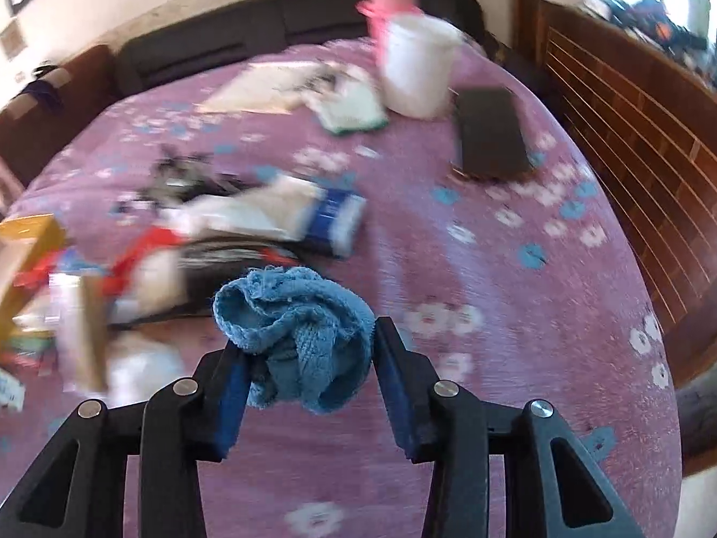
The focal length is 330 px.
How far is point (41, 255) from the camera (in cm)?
29.3
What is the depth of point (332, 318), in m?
0.101
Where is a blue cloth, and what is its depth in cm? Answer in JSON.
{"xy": [306, 329], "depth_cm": 10.0}
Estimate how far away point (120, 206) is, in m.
0.362
